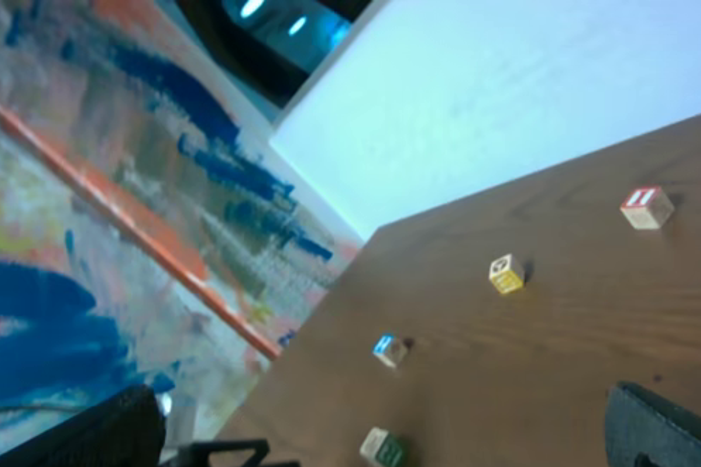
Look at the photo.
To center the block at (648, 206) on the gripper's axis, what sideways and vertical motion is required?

Move the gripper 0.259 meters to the right and 0.071 meters down.

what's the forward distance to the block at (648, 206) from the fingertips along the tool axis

It's 0.345 meters.

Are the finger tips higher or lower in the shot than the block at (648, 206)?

The finger tips are lower in the shot.

